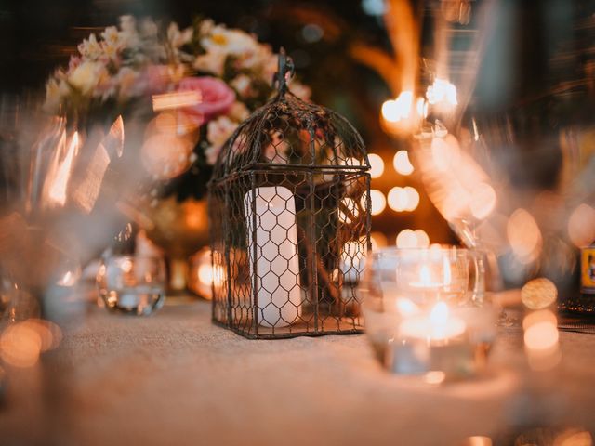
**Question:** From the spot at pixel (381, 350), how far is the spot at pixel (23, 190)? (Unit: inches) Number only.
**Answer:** 15

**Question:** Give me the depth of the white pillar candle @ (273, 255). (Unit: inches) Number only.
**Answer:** 35

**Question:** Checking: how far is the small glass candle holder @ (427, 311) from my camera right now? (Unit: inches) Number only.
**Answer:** 27

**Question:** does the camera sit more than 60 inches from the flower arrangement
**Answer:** no

